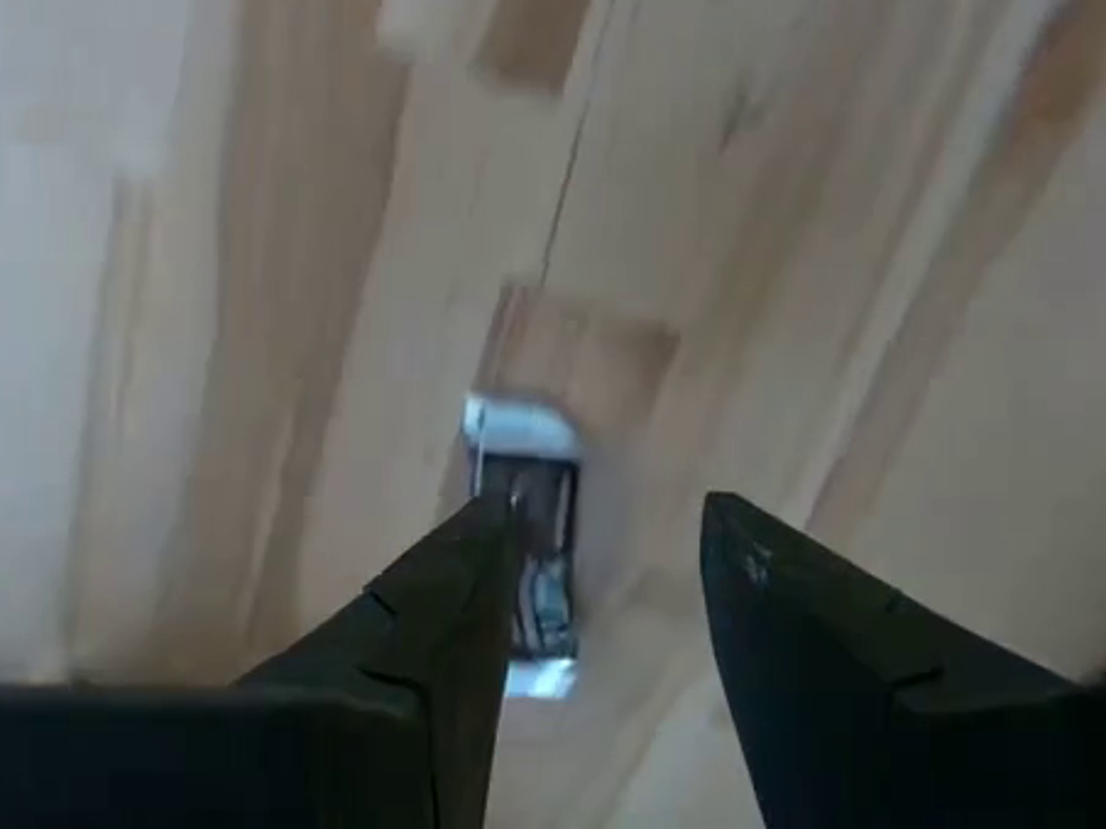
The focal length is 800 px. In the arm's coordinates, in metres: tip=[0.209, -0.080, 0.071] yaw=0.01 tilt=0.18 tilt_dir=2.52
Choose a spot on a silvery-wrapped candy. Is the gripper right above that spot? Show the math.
Silvery-wrapped candy: pixel (529, 475)
Spot straight below the gripper: (637, 389)
Gap right in the picture ≈ -0.026 m
Gap up in the picture ≈ -0.023 m
Picture right, in the arm's axes = (cos(yaw), sin(yaw)) = (cos(0.01), sin(0.01)) = (1.000, 0.010)
Picture up, in the arm's axes = (-sin(yaw), cos(yaw)) = (-0.010, 1.000)
Move = gap right * picture right + gap up * picture up = -0.026 * (1.000, 0.010) + (-0.023) * (-0.010, 1.000) = (-0.026, -0.023) m
Goal = tip + move = (0.209, -0.080) + (-0.026, -0.023) = (0.183, -0.103) m
Distance to move = sqrt((-0.026)^2 + (-0.023)^2) = 0.035 m
Lined up (within 0.02 m)? 0.035 >= 0.02, so no
